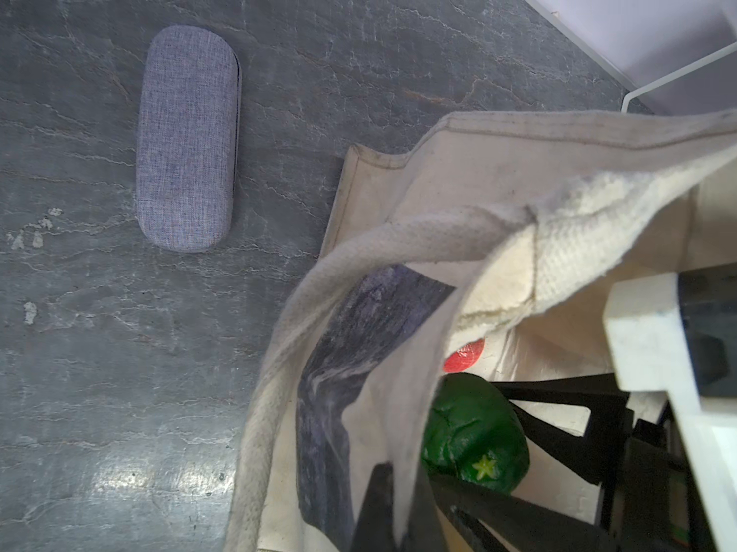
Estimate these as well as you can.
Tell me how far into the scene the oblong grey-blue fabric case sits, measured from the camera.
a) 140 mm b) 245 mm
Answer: b
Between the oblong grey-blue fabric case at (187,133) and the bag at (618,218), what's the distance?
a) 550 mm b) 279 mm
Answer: b
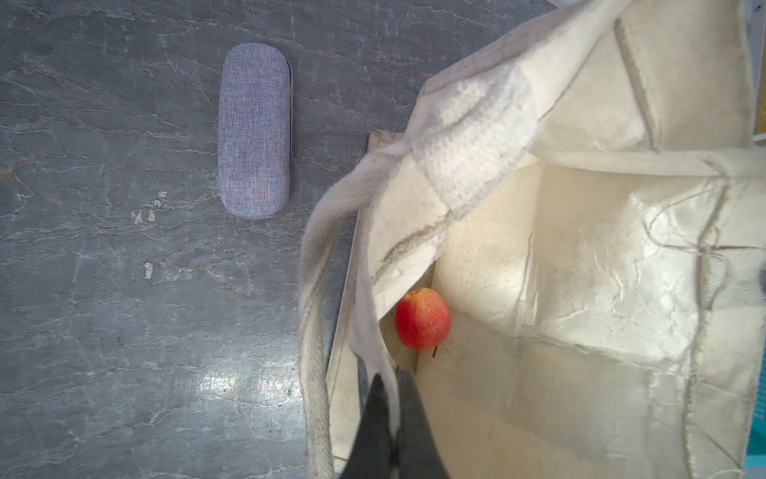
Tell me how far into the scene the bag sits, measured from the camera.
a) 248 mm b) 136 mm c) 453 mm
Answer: a
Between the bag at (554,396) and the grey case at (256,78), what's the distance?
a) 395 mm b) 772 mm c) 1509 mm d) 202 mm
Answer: a
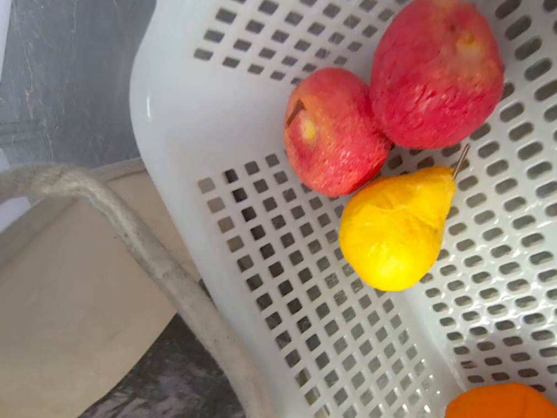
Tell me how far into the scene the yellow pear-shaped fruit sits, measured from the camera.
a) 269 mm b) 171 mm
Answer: b
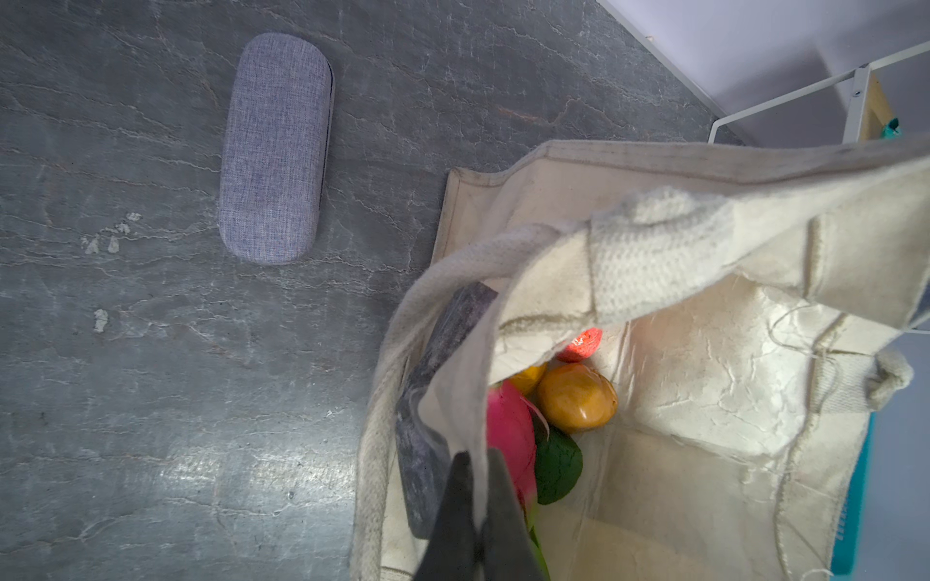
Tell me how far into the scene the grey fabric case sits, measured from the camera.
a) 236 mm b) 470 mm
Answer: a
